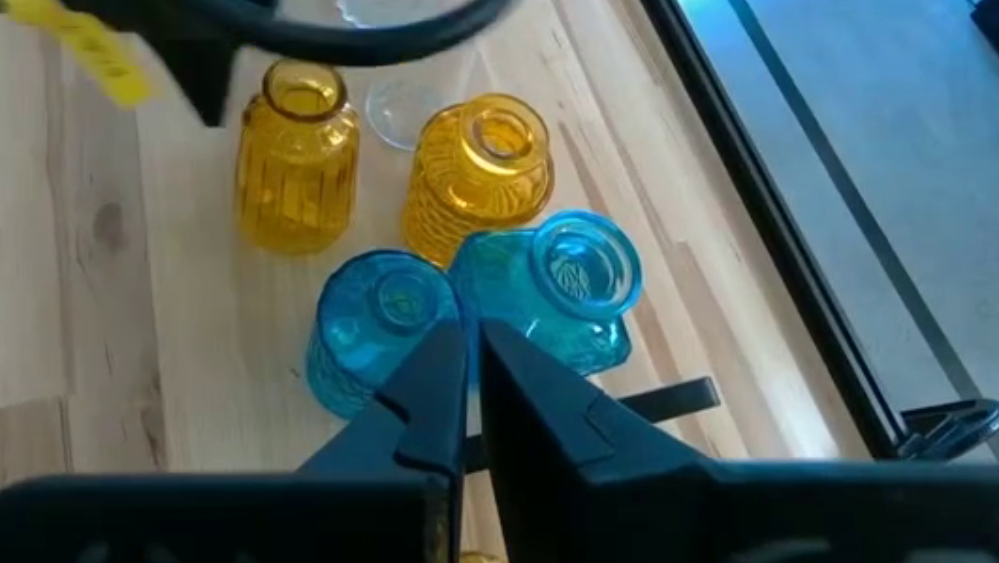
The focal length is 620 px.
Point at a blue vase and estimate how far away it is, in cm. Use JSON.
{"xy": [546, 277], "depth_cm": 23.9}
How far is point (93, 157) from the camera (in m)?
0.393
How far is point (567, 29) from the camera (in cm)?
54.4
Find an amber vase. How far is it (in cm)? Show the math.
Location: (300, 142)
Edges: (240, 153), (356, 161)
Apparent span = √((356 - 240)² + (161 - 153)²) = 116 px
Physical span ≈ 5.5 cm
Depth = focal length · physical span / apparent span = 620 · 5.5 / 116 = 29.4 cm
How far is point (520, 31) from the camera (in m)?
0.529
